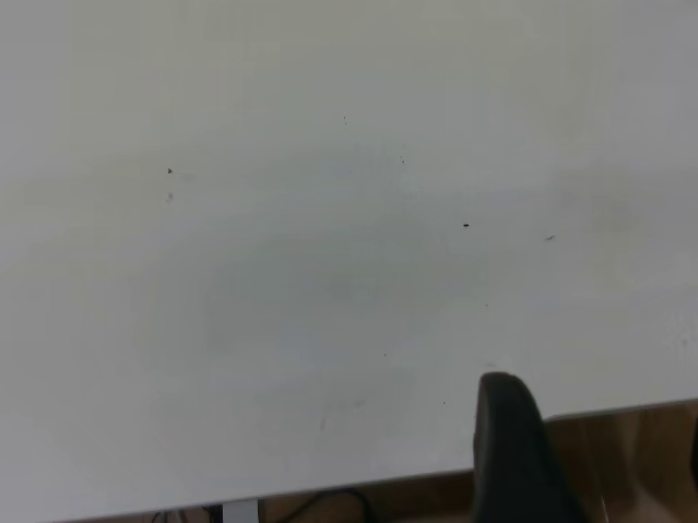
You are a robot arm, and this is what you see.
What is the distance between the surface at (x=625, y=381) and the surface at (x=282, y=276), measured point to point?
A. 0.153 meters
B. 0.224 meters
B
Looking at this photo, is the surface at (x=675, y=93) farther from the camera than the surface at (x=625, y=381)?
A. No
B. Yes
B
depth from camera for the surface at (x=610, y=98)
A. 1.051 meters
B. 0.716 meters
C. 0.488 meters
C
what is distance of the surface at (x=282, y=276) to the camera
A. 1.010 meters
B. 0.437 meters
C. 0.664 meters
D. 1.537 meters
B
Estimate the distance from the camera to the surface at (x=365, y=308).
A. 0.248 meters
B. 0.429 meters
B
distance camera the surface at (x=447, y=179)
A. 0.465 meters
B. 0.704 meters
C. 0.307 meters
A
Estimate the distance that separates the surface at (x=447, y=179) and the surface at (x=318, y=301).
A. 0.398 meters
B. 0.126 meters
C. 0.224 meters
B
